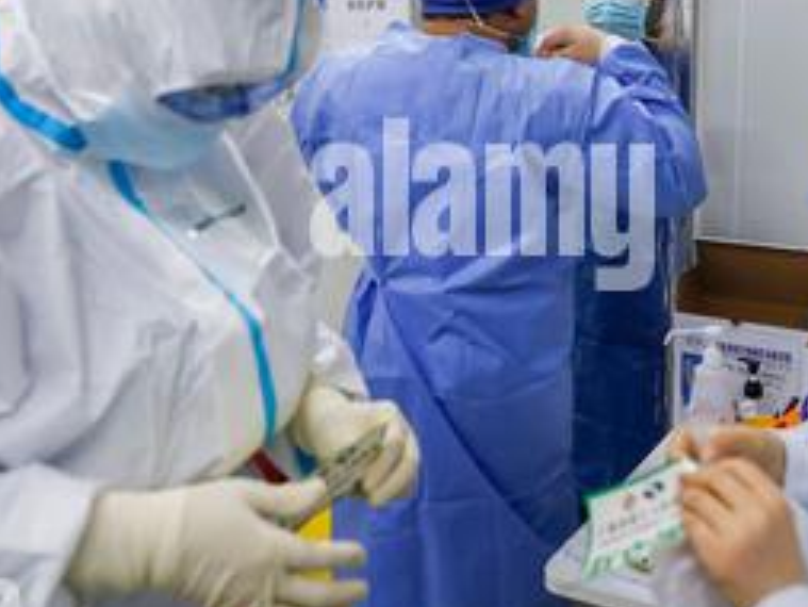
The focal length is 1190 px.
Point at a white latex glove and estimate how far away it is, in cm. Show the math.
Location: (221, 557)
Opposite edges: (84, 535), (365, 586)
Apparent size = sqrt((365 - 84)^2 + (586 - 535)^2) = 286 px
Real size ≈ 19.7 cm
Depth = focal length * real size / apparent size = 1190 * 19.7 / 286 = 82.0 cm
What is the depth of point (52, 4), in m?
0.82
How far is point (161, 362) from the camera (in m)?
0.83
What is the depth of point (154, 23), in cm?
80.2
